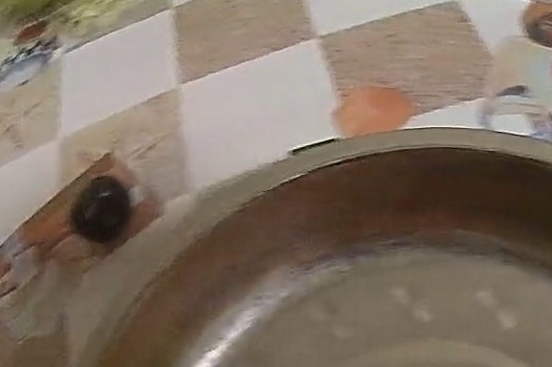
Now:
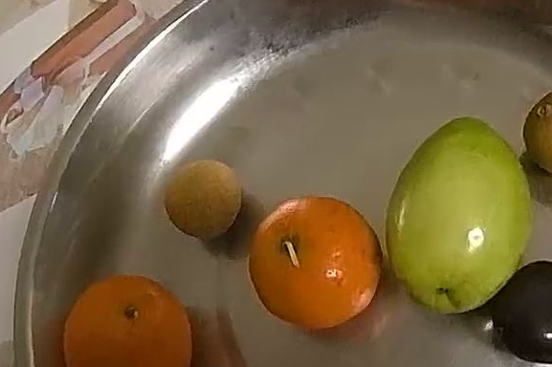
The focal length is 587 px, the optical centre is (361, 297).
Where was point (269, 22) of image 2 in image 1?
[292, 236]
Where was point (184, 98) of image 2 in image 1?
[204, 319]
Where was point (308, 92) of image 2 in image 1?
[336, 318]
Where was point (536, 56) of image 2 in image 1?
out of view
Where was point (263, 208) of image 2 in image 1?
out of view
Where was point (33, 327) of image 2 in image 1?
out of view
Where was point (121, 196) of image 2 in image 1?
out of view
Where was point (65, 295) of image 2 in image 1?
out of view
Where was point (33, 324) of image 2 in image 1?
out of view
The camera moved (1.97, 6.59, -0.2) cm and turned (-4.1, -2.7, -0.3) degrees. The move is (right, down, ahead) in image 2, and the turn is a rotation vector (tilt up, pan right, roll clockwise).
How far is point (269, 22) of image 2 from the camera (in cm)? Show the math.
Match in image 1: (292, 236)
Lens distortion: too large to triangulate
Depth ~ 19.4 cm
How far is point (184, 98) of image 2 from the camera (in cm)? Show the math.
Match in image 1: (204, 319)
Lens distortion: too large to triangulate
Depth ~ 19.7 cm
